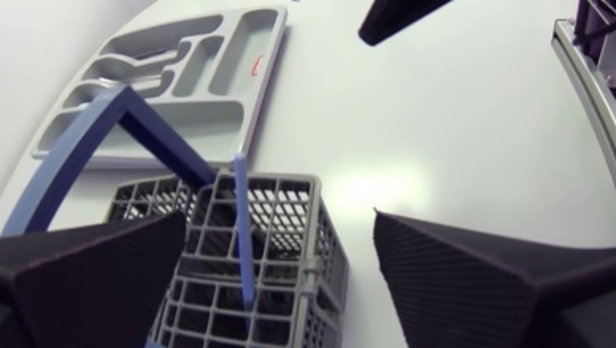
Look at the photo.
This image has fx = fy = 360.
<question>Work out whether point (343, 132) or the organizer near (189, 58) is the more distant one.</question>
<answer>The organizer near (189, 58).</answer>
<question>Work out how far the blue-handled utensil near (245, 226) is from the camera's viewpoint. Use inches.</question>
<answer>6.8in.</answer>
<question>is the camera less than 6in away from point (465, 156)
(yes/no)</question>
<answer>No.</answer>
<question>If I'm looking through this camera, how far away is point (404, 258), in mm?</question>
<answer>88mm.</answer>
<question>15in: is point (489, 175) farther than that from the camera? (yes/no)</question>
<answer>No.</answer>
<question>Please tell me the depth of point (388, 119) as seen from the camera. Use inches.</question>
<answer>14.1in.</answer>
